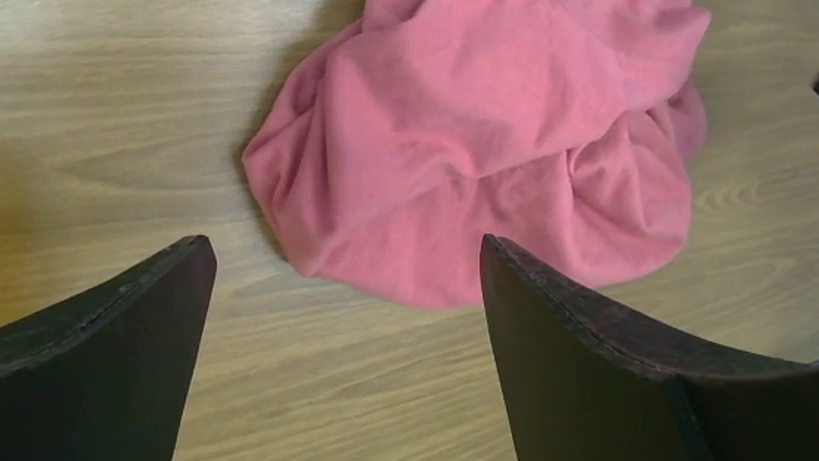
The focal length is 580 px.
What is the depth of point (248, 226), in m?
0.278
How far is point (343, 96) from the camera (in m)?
0.244
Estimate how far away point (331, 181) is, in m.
0.246
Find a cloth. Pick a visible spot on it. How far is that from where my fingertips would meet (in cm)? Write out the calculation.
Where the fingertips would meet: pixel (345, 247), depth ~ 14.9 cm
Cloth: pixel (506, 93), depth ~ 25.0 cm
Ahead = object depth - fingertip depth = 25.0 - 14.9 = 10.1 cm
Right of the fingertips ~ 6.6 cm
Down from the fingertips ~ -5.5 cm
Total distance = sqrt(ahead**2 + right**2 + down**2) = sqrt(10.1**2 + 6.6**2 + (-5.5)**2) = 13.3 cm
